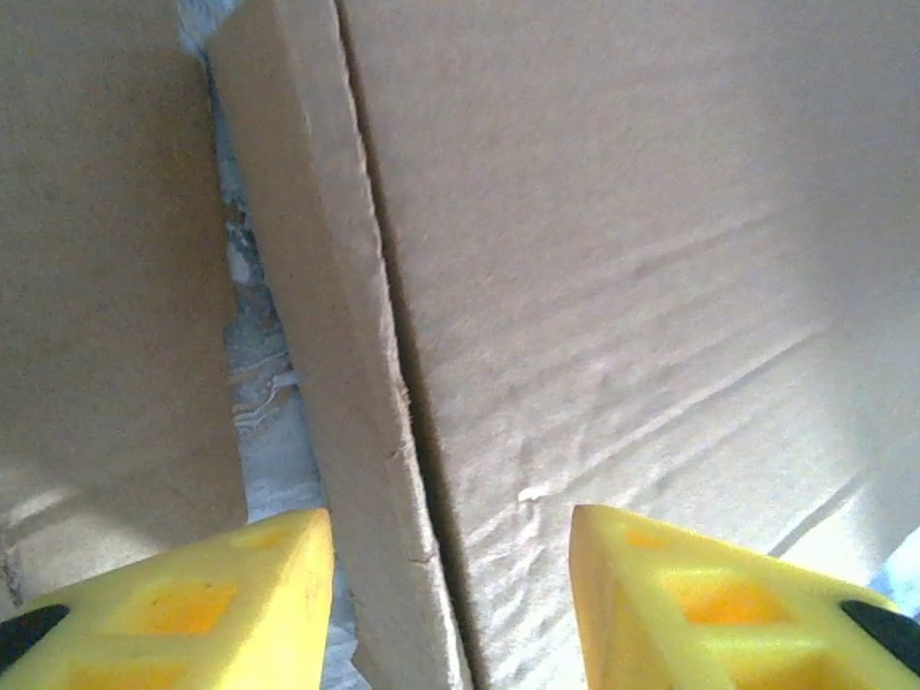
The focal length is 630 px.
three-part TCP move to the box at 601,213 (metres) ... 0.031 to the right / 0.033 up / 0.055 forward
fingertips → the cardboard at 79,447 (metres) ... 0.083
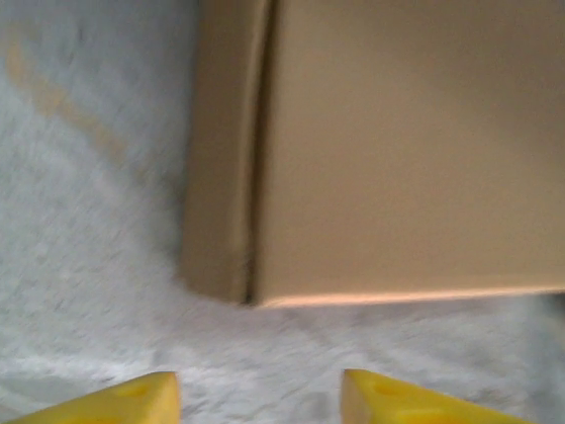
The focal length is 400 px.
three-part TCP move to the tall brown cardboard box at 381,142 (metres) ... 0.047 to the right / 0.041 up / 0.086 forward
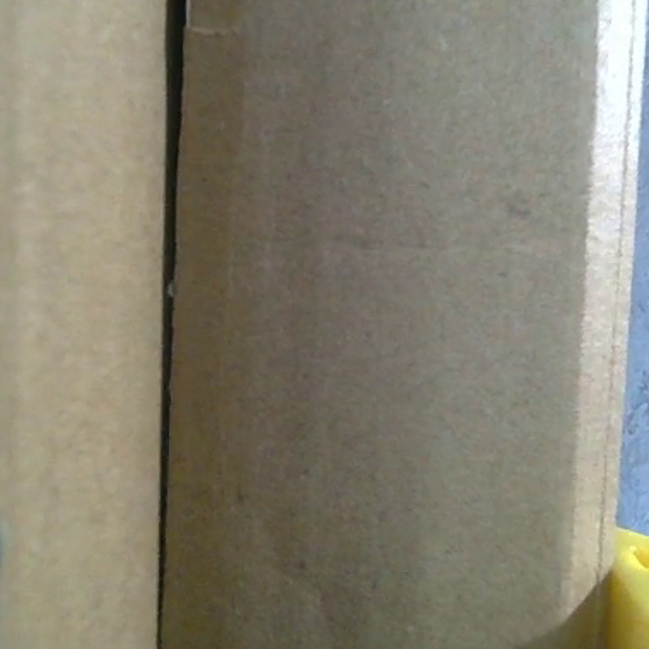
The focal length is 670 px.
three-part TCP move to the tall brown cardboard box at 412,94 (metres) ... 0.003 to the right / 0.063 up / 0.001 forward
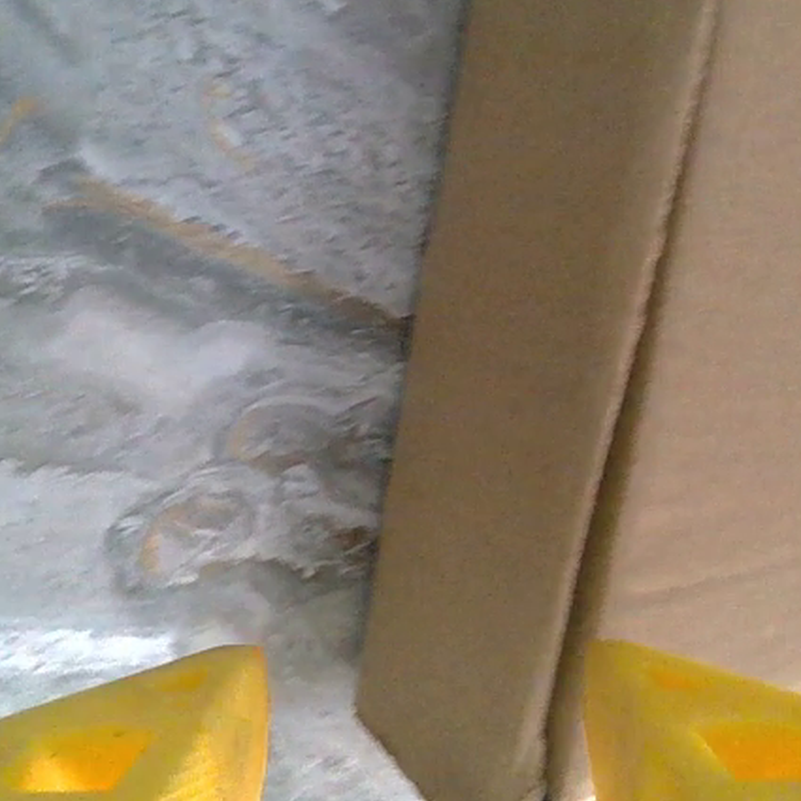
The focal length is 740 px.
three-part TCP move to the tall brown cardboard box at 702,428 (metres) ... 0.048 to the right / 0.014 up / 0.044 forward
